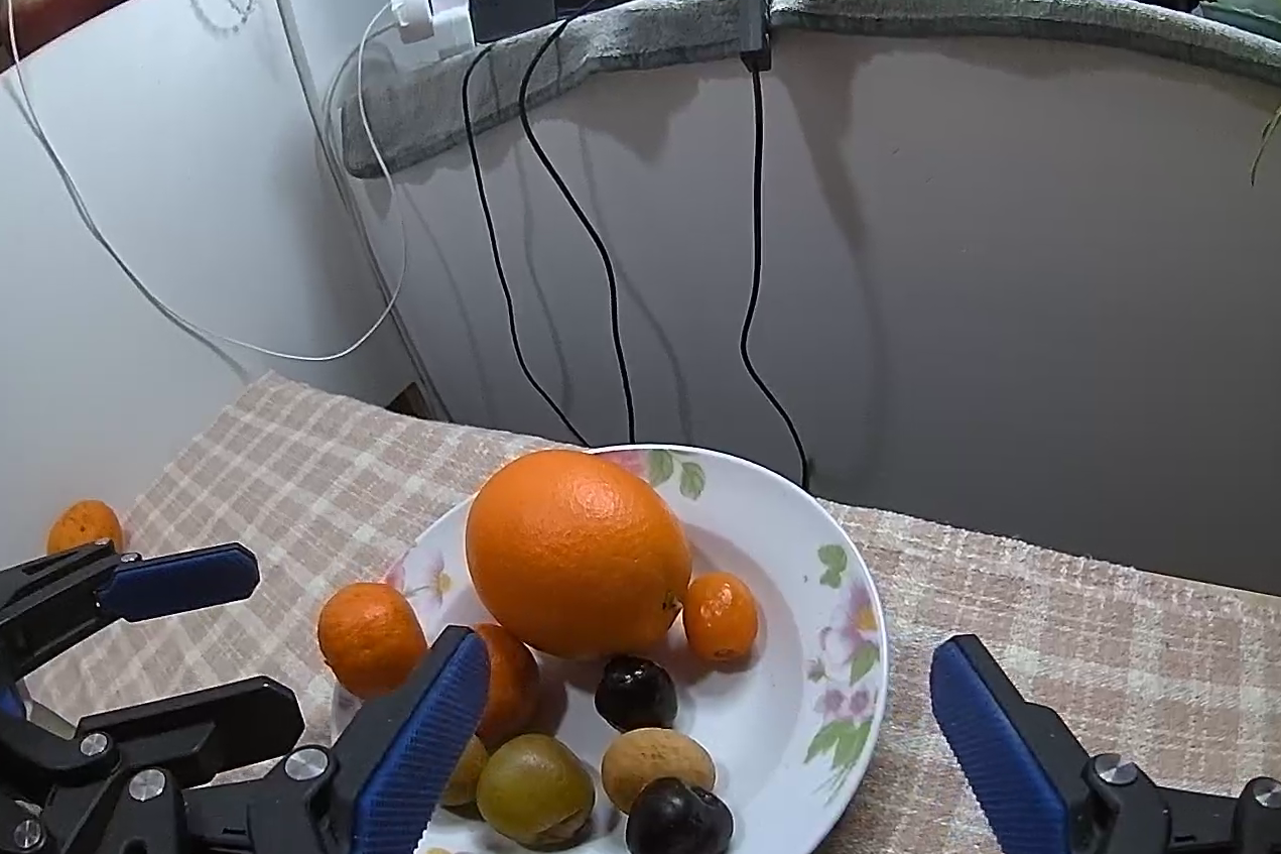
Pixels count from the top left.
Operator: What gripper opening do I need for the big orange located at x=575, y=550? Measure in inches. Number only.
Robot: 2.8
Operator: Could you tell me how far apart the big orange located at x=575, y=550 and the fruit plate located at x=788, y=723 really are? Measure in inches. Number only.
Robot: 3.0
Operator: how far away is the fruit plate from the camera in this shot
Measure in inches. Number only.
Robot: 6.4
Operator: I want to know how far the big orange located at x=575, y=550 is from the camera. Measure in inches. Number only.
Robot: 6.5
